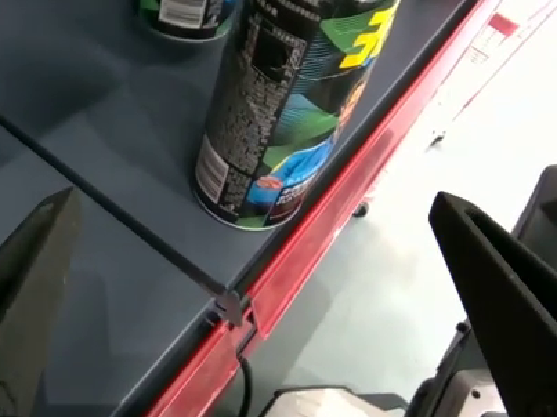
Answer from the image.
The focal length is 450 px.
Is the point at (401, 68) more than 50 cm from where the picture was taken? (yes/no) No.
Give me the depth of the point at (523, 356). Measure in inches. 3.8 in.
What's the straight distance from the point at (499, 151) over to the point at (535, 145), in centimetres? 14.7 cm.
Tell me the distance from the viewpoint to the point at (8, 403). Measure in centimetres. 7.7 cm.
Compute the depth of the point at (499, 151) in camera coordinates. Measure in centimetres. 182.9 cm.
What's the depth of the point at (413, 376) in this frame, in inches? 48.5 in.
